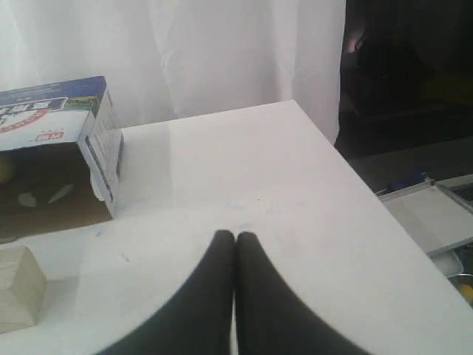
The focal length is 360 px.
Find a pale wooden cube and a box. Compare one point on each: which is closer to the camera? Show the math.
Pale wooden cube: pixel (22, 276), depth ≈ 38.1 cm
Box: pixel (61, 138), depth ≈ 44.9 cm
Depths: 38.1 < 44.9
Closer to the camera: pale wooden cube
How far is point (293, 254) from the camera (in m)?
0.43
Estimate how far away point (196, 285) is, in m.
0.08
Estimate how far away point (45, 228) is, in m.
0.51
